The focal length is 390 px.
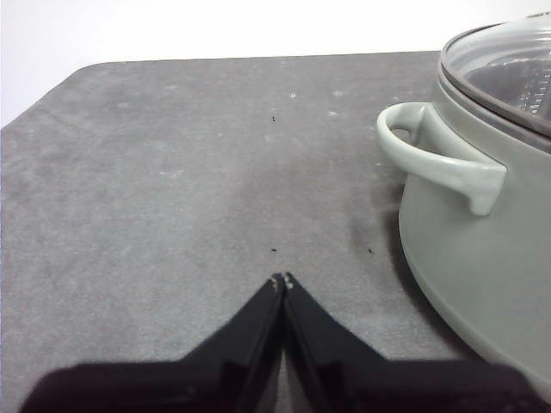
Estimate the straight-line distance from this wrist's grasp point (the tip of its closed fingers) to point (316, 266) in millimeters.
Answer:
161

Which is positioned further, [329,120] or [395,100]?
[395,100]

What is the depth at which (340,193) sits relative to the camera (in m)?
0.367

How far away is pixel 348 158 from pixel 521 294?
0.267 metres

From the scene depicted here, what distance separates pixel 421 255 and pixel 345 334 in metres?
0.158

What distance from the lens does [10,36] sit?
70.7cm

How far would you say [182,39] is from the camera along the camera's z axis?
2.408 feet

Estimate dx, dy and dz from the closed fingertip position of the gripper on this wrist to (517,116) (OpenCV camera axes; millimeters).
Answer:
(91, -62, 18)

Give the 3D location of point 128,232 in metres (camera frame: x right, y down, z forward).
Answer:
(-0.128, 0.021, 0.328)

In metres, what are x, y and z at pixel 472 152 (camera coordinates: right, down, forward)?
(0.082, -0.024, 0.170)

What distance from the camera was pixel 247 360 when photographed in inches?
3.08

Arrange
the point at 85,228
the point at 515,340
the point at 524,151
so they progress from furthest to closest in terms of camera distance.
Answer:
the point at 85,228 > the point at 515,340 > the point at 524,151

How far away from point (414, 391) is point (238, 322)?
5.2 centimetres

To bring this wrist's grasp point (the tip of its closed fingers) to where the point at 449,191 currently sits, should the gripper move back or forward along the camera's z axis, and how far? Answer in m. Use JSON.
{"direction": "forward", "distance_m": 0.055}

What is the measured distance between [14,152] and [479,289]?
1.613ft

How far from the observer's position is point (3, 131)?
19.72 inches

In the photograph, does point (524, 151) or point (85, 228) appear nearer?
point (524, 151)

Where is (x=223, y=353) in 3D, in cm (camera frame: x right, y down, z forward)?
(-1.2, 3.0, 8.1)

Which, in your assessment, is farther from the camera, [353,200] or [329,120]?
[329,120]

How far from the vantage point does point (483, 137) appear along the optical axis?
0.548 ft

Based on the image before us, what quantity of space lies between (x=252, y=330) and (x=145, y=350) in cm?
17.5

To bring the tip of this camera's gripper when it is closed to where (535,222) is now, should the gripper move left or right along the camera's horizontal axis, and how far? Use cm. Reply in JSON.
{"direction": "right", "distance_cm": 10.0}

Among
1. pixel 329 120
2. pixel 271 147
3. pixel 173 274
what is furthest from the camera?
pixel 329 120

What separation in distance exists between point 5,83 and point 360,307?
2.687 ft

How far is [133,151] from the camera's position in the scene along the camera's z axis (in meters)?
0.446

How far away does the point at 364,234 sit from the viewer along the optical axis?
0.319 metres

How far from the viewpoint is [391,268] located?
0.940 ft
